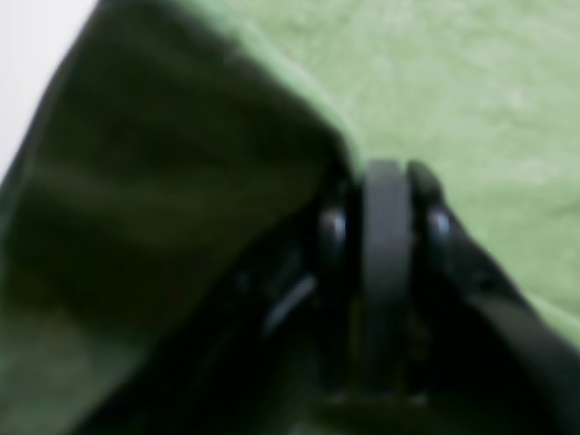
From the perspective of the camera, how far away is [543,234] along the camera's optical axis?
213 mm

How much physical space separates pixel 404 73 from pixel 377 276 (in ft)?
0.481

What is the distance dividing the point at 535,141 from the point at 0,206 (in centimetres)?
19.5

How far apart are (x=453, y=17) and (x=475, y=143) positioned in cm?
5.9

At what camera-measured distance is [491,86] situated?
0.230m

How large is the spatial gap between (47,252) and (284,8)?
0.124m

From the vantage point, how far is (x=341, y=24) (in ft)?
0.738

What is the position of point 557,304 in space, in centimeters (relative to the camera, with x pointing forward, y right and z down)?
(20.6, 10.4, 3.4)

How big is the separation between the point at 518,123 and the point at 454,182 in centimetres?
4.4

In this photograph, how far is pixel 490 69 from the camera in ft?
0.762

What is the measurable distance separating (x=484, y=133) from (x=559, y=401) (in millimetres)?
179

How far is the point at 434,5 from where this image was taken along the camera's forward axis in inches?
9.31

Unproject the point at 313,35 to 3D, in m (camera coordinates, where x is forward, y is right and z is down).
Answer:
(0.221, 0.010, -0.070)

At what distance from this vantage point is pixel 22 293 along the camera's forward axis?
167mm

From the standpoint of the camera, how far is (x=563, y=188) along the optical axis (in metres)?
0.221

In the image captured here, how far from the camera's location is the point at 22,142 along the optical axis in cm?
18.6

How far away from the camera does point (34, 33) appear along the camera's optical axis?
0.655ft

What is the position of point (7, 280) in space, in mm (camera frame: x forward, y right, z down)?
(168, -77, 18)
